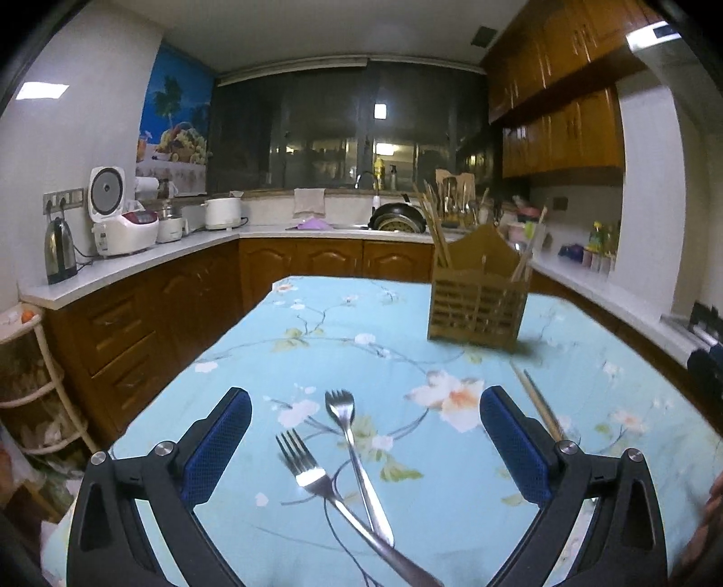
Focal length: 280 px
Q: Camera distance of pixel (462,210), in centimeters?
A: 158.9
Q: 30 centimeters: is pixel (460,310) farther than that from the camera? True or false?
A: True
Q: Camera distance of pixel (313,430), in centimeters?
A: 23.7
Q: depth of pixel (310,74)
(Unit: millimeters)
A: 1590
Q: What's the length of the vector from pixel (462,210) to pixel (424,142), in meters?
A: 0.657
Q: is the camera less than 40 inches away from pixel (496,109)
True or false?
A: False
